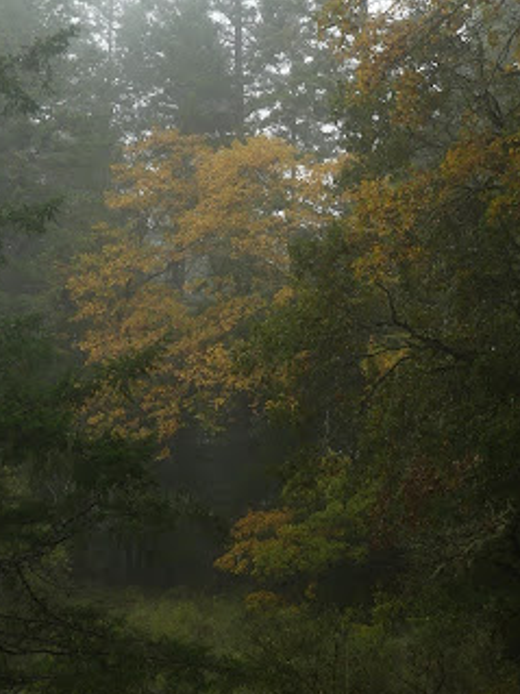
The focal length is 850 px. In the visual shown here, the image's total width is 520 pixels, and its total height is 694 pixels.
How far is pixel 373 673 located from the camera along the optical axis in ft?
28.3

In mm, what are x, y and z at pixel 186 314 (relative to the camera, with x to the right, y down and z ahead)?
(-1514, -720, 18193)

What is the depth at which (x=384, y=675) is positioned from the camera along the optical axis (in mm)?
8656

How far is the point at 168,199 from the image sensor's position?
19.5 m

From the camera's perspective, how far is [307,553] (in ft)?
45.6

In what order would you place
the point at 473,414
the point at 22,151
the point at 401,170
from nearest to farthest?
the point at 473,414 → the point at 401,170 → the point at 22,151

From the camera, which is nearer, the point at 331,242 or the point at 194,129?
the point at 331,242

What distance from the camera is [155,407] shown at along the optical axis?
1897 cm

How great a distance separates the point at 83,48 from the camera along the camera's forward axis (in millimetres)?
27984

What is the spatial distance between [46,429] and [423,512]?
395 cm

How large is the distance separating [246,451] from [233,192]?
7.53m

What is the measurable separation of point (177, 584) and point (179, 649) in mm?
13169

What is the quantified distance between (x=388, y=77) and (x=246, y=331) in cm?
868

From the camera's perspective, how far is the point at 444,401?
28.2ft

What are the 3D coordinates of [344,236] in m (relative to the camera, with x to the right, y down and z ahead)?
(0.95, -1.24, 9.41)

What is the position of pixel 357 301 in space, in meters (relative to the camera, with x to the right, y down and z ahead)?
(1.09, -0.51, 9.40)

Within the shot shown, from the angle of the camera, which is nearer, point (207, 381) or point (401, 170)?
point (401, 170)

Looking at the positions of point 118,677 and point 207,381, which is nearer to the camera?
point 118,677

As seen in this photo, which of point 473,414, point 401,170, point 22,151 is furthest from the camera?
point 22,151

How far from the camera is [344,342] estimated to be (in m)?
9.32

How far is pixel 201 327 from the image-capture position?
17705mm

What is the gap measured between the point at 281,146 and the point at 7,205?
8.93m

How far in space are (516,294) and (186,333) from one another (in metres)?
10.1
